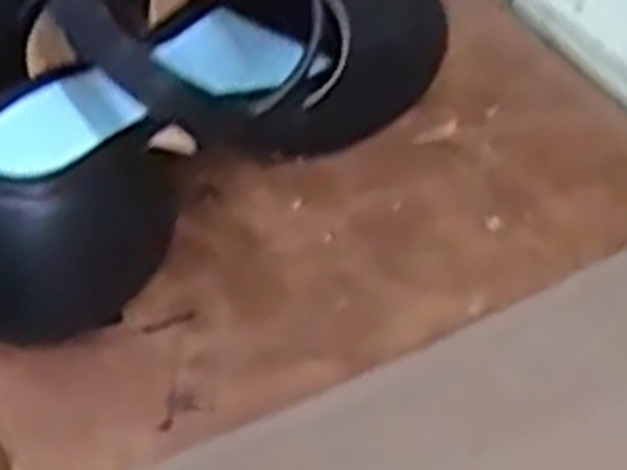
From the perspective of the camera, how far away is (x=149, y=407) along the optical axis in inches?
16.73

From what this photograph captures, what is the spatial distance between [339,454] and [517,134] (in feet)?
0.599

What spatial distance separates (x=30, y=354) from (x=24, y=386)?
14 millimetres

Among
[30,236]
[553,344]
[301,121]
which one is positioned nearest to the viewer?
[30,236]

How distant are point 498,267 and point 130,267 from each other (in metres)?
0.139

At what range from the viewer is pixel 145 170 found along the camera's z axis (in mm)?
444

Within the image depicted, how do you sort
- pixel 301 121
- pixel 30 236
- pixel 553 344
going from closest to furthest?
pixel 30 236 → pixel 553 344 → pixel 301 121

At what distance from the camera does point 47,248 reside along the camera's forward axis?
1.385 feet

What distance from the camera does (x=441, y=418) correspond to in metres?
0.432

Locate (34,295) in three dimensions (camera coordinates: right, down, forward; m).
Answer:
(-0.095, 0.021, 0.430)

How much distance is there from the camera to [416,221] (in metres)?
0.500

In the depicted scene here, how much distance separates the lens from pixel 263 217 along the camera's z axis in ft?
1.628

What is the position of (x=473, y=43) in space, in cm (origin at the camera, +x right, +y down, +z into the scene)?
(7.1, -8.5, 58.0)

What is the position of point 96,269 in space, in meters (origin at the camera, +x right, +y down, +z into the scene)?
(-0.076, 0.012, 0.441)

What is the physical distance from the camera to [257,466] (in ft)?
1.357

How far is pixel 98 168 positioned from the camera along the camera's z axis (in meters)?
0.427

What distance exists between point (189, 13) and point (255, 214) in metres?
0.101

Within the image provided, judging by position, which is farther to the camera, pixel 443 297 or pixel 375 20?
pixel 375 20

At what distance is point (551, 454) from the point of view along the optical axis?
0.424 m

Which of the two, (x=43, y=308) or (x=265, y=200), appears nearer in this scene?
(x=43, y=308)

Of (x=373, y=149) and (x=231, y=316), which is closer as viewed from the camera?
(x=231, y=316)

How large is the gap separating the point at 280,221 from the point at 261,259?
0.020 m

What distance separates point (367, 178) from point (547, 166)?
0.242ft
